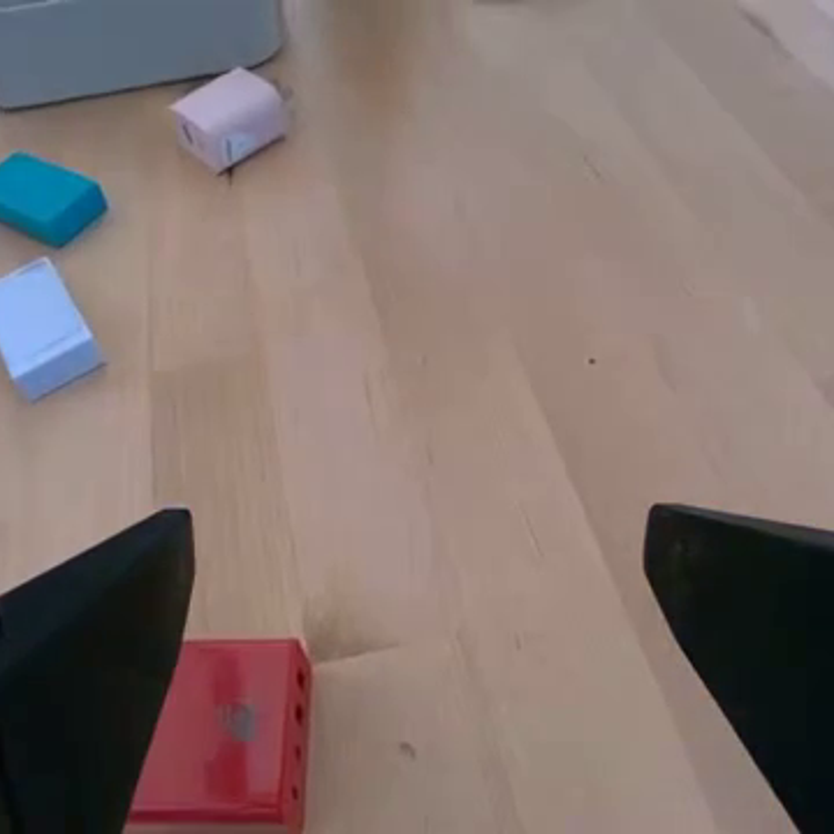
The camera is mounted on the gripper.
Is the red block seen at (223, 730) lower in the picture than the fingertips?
yes
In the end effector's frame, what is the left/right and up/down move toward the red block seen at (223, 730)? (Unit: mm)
45 millimeters left / 86 millimeters down
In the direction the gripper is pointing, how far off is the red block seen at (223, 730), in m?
0.054 meters
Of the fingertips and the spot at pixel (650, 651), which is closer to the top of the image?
the fingertips
